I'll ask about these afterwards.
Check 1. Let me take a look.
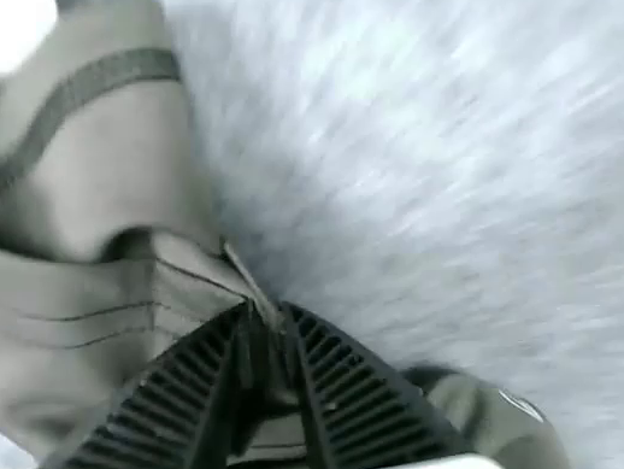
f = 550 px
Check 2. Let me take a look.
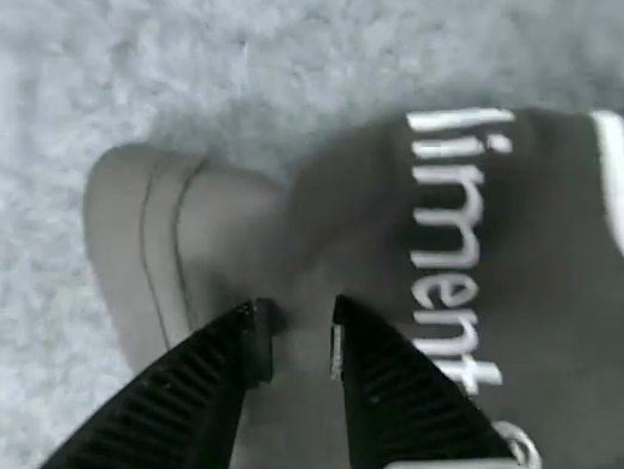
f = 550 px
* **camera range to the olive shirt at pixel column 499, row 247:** 4.7 inches
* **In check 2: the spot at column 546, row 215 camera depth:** 4.5 inches
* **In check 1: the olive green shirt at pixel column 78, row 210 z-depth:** 5.2 inches
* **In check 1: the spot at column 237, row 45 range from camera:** 5.0 inches
